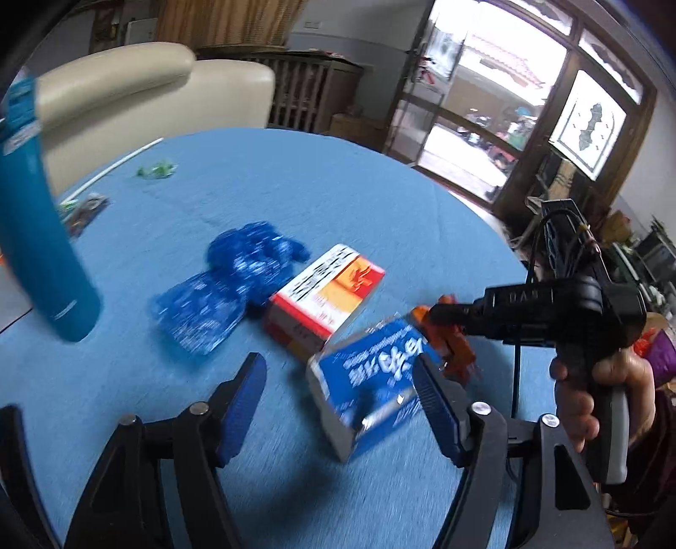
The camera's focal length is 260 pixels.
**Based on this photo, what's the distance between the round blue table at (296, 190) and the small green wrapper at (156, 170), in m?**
I get 0.251 meters.

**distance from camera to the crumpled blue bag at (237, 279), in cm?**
17.1 centimeters, roughly.

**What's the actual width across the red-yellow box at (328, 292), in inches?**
It's about 1.9 inches across.

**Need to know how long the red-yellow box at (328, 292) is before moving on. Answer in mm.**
It's 95 millimeters long.

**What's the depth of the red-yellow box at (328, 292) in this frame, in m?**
Roughly 0.184 meters from the viewpoint.

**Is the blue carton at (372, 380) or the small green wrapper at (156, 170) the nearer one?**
It looks like the blue carton is nearer.

